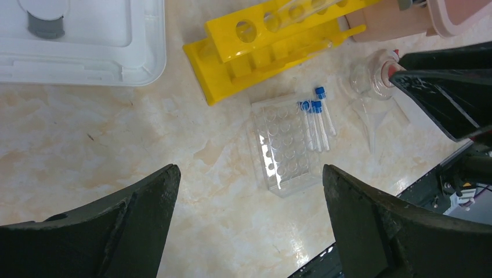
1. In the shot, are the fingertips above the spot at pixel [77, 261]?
Yes.
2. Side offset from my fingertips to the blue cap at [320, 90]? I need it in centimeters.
10.7 centimeters to the right to line up with the blue cap at [320, 90].
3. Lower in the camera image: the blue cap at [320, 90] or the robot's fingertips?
In the camera image, the robot's fingertips appear lower than the blue cap at [320, 90].
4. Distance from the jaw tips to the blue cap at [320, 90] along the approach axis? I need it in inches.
8.8 inches forward.
